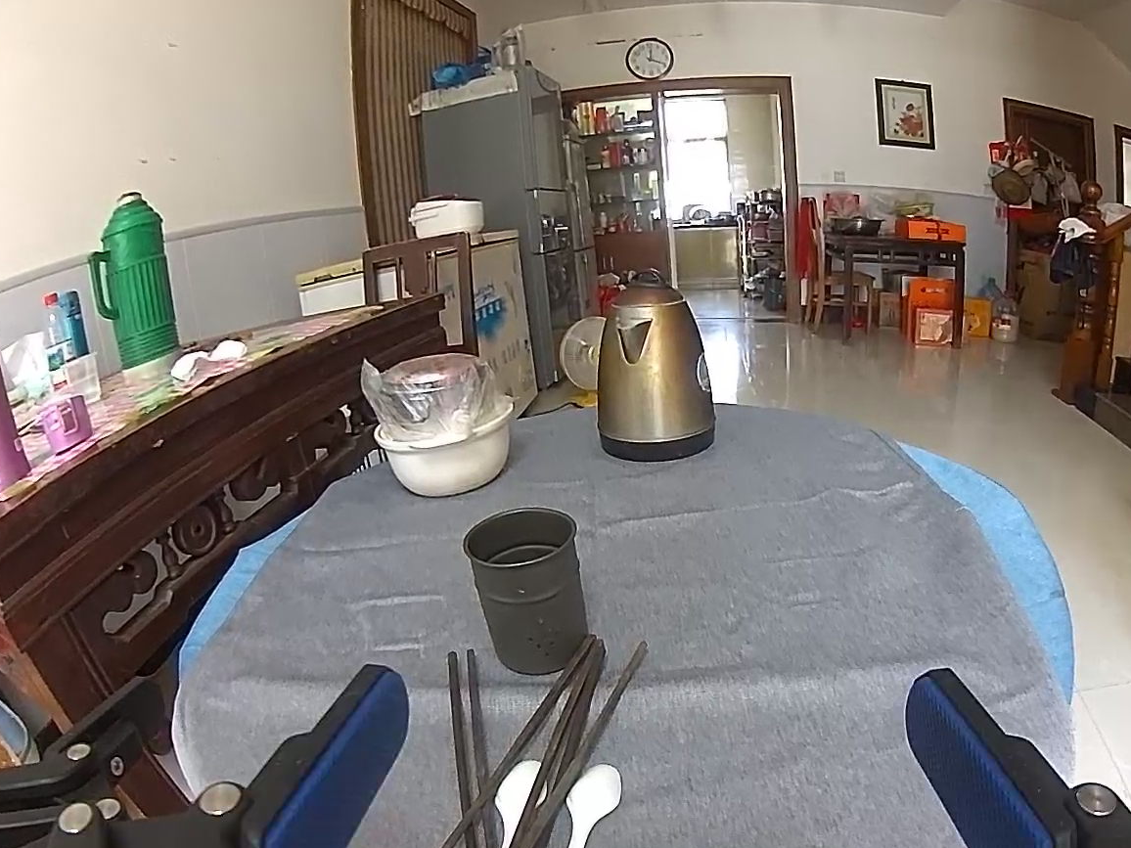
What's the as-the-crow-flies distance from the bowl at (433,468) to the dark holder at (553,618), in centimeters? approximately 33.8 centimeters
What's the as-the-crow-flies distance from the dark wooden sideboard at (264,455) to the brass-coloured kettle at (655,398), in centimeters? approximately 49.8 centimeters
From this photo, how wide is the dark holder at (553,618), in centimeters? approximately 7.0 centimeters
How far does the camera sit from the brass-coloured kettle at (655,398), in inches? approximately 28.2 inches
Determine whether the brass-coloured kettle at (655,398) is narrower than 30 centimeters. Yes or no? yes
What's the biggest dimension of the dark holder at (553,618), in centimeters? approximately 11.9 centimeters
